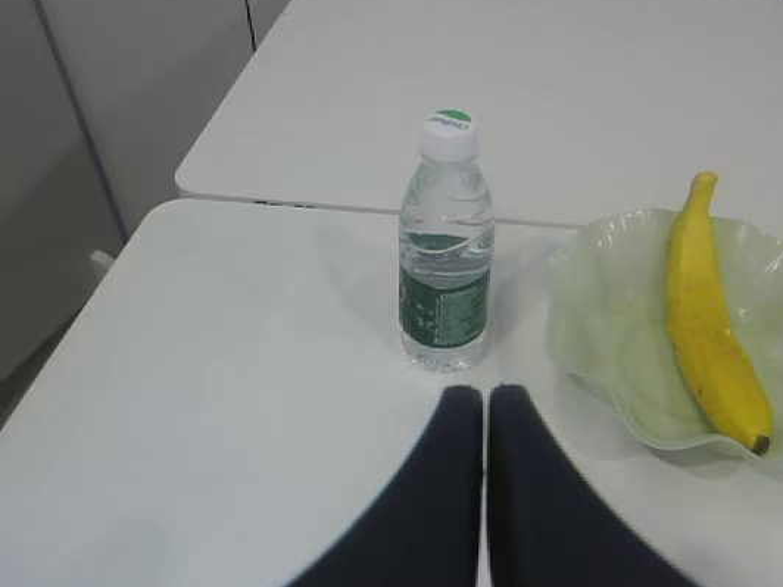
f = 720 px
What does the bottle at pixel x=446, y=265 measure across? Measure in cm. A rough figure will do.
6 centimeters

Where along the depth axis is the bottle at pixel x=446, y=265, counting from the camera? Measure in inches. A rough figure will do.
16 inches

